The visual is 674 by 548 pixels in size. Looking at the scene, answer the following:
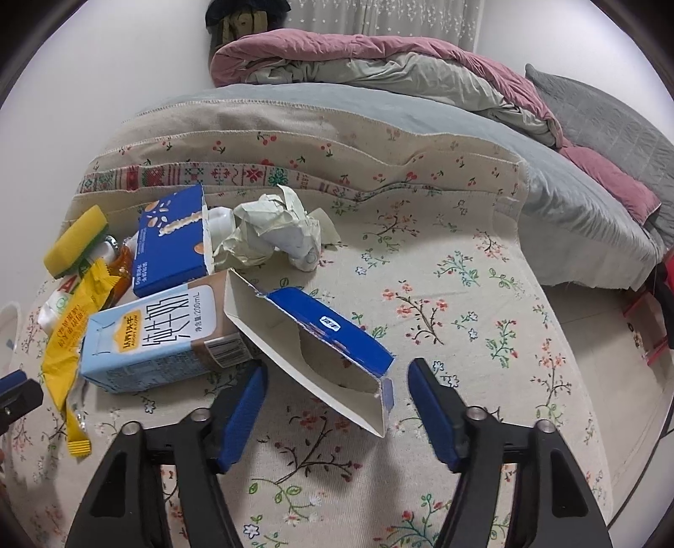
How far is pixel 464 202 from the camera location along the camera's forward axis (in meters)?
0.261

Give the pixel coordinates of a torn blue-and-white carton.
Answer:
(320, 333)

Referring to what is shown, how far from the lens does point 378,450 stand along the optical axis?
0.128 m

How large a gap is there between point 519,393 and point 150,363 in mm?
245

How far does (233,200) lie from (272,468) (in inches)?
8.52

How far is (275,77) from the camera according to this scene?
2.014ft

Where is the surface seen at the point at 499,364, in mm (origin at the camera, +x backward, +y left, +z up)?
(-166, -122, -52)

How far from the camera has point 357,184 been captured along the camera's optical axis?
224 mm

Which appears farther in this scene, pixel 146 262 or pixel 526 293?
pixel 526 293

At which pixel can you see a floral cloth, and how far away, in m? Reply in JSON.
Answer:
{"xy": [442, 295], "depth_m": 0.204}

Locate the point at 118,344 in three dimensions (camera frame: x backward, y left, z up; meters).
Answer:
(-0.109, 0.129, -0.028)

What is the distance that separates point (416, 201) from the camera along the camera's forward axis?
0.259 meters

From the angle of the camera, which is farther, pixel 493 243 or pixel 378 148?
pixel 493 243

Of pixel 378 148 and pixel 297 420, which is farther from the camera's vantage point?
pixel 378 148

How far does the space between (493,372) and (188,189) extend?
0.279 m

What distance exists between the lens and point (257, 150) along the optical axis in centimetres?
19.5

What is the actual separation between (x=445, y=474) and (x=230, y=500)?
0.404 feet

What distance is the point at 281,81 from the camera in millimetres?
631

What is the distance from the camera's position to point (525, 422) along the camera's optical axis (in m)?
0.136
